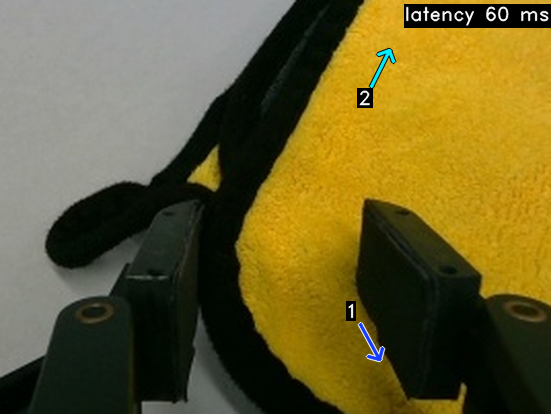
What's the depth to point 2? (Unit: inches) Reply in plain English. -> 5.7 in, roughly.
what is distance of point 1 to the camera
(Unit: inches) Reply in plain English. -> 3.6 in, roughly.
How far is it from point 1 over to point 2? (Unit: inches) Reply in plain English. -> Just about 3.8 in.
